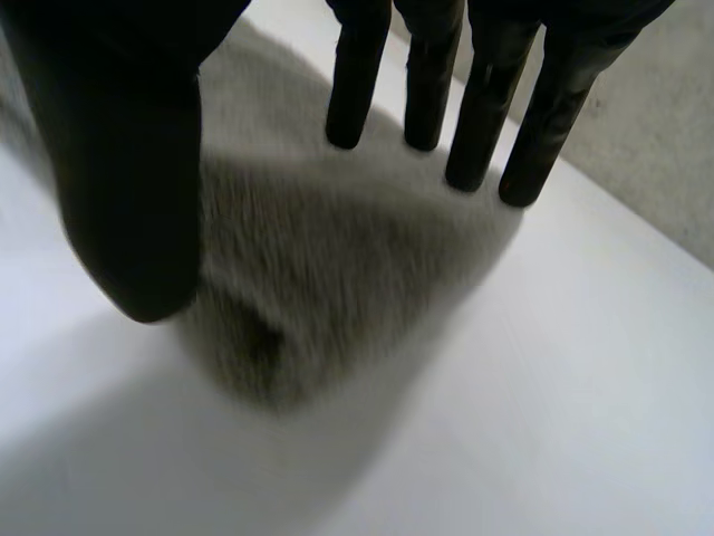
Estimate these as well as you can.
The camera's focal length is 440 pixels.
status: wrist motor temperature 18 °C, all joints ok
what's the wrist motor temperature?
18 °C
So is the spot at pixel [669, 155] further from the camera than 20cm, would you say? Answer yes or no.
yes
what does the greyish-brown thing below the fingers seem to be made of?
it looks like soft, fuzzy fabric, maybe towel or plush.
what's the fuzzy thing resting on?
a white surface
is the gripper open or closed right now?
it's open
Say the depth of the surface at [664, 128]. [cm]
52.5cm
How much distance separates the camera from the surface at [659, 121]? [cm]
52.6cm
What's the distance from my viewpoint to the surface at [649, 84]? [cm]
52.8cm
